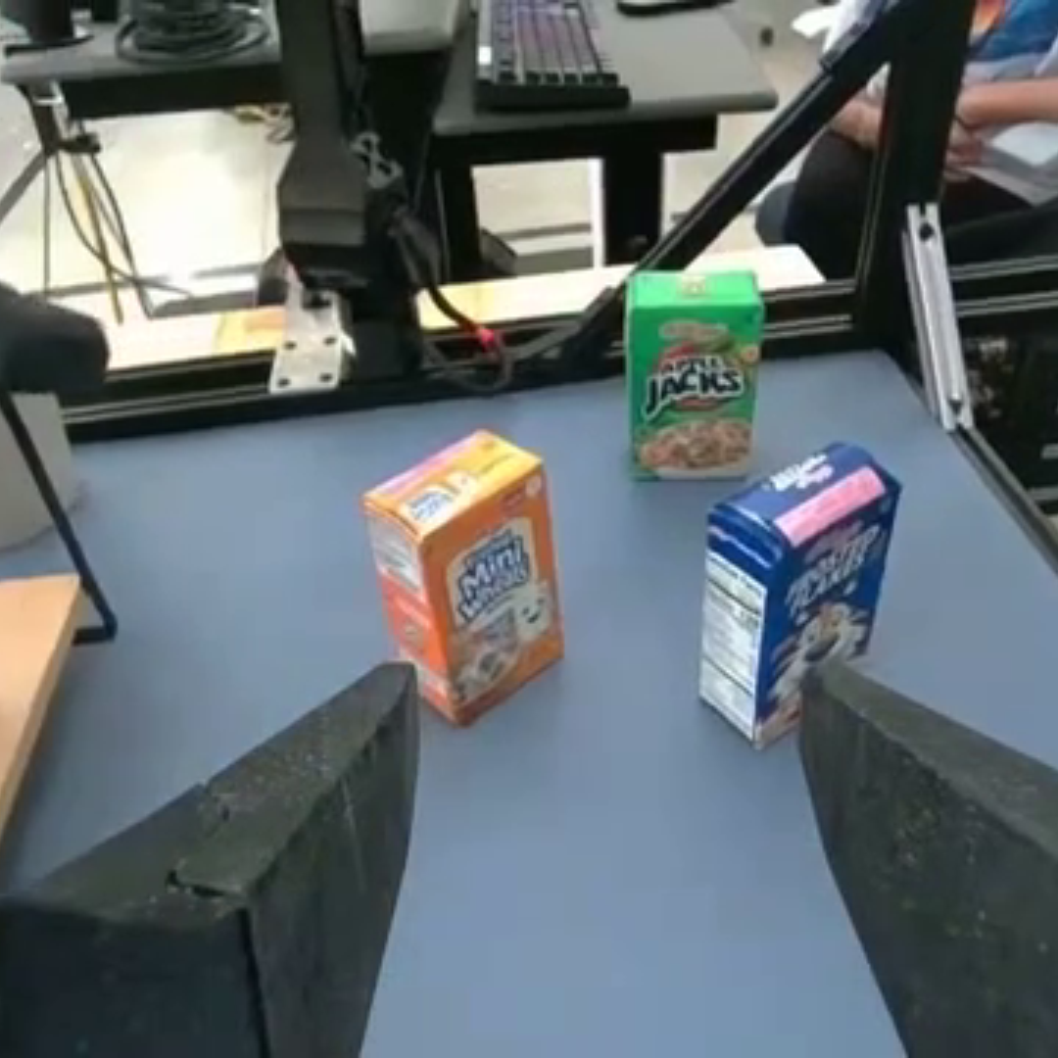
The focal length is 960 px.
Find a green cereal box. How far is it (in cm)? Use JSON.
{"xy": [697, 312], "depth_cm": 51.7}
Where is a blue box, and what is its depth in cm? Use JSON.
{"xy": [800, 530], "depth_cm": 36.8}
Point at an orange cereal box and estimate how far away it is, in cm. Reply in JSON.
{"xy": [462, 512], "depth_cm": 39.5}
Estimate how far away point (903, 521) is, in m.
0.550
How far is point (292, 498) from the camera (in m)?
0.603
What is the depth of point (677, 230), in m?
0.634
